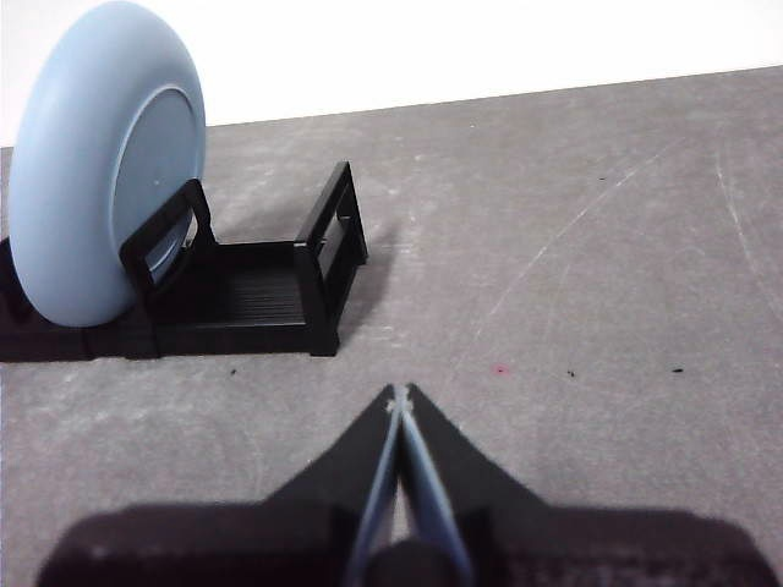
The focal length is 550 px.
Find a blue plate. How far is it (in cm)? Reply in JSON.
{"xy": [113, 133], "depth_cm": 28.0}
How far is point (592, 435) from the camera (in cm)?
26.0
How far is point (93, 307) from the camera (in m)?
0.322
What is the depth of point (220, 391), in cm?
32.2
